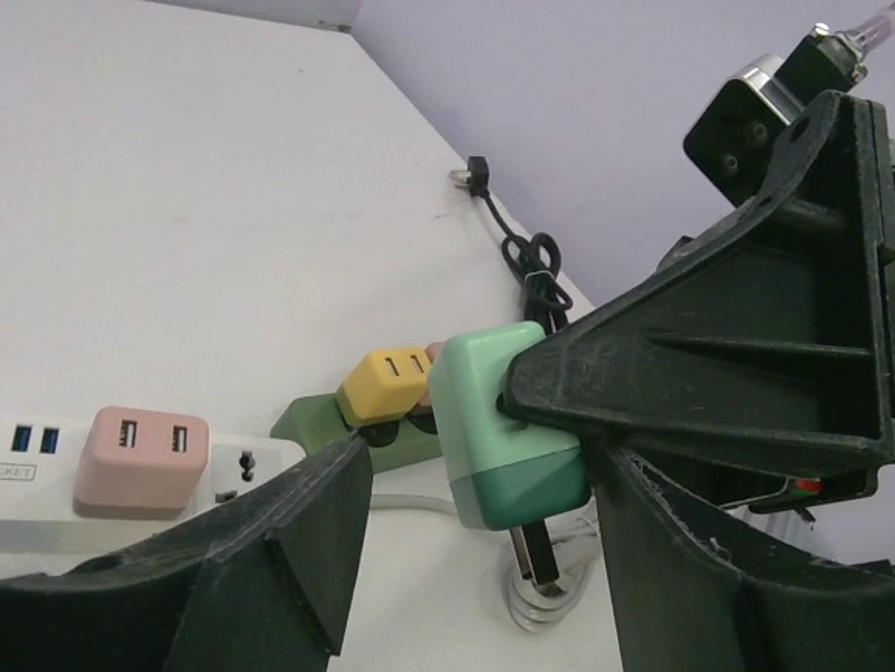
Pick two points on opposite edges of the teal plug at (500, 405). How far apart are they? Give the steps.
Physical span ≈ 4.4 cm
Edges: (483, 331), (528, 523)
Span in pixels = √((528 - 483)² + (523 - 331)²) = 197 px
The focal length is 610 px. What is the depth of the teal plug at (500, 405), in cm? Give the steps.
Distance = focal length · physical span / span in pixels = 610 · 4.4 / 197 = 13.6 cm
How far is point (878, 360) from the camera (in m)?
0.130
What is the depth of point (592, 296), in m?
0.722
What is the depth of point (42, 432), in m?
0.251
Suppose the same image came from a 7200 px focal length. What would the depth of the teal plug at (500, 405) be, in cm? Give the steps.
Distance = focal length · physical span / span in pixels = 7200 · 4.4 / 197 = 160.8 cm
